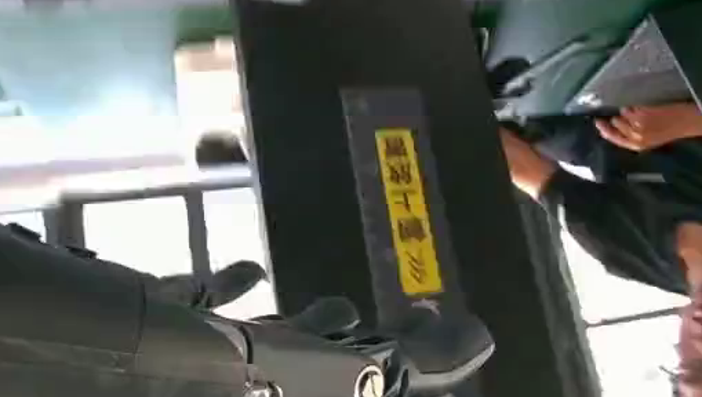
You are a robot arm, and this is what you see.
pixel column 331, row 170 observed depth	33.0 cm
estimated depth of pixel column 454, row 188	34.5 cm
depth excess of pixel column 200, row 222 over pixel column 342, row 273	231.1 cm
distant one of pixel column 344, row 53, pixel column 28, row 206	Pixel column 28, row 206
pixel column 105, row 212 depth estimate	255.1 cm
